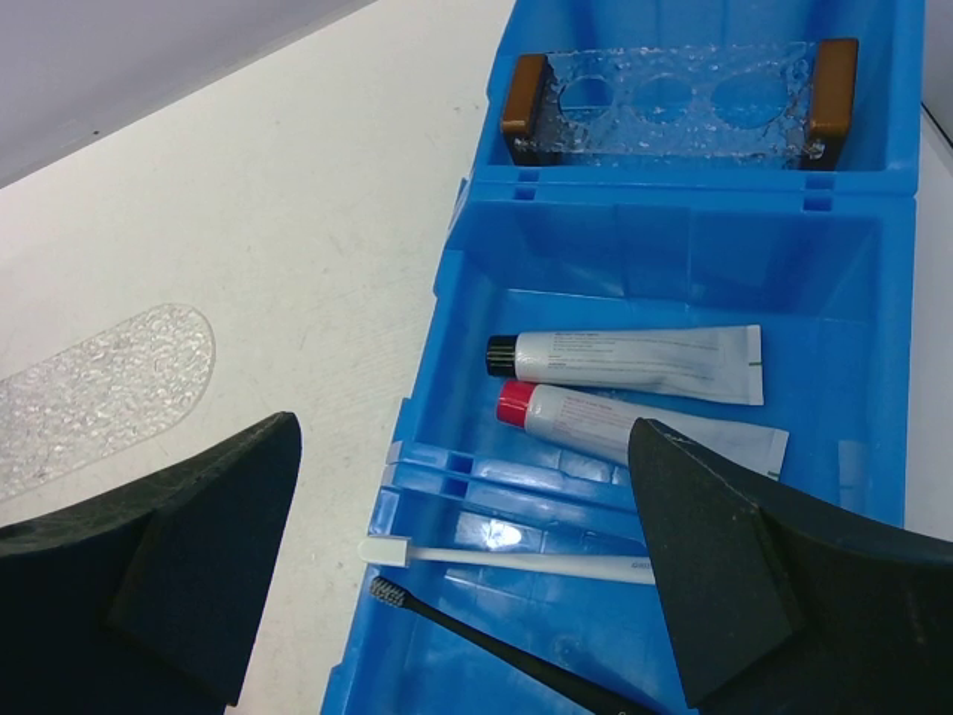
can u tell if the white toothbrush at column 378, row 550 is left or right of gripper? With the gripper as reference, the white toothbrush at column 378, row 550 sits to the left.
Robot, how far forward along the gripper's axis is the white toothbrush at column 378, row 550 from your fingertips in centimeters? Only counting the approach direction, the white toothbrush at column 378, row 550 is forward of the fingertip plane by 3.8 cm.
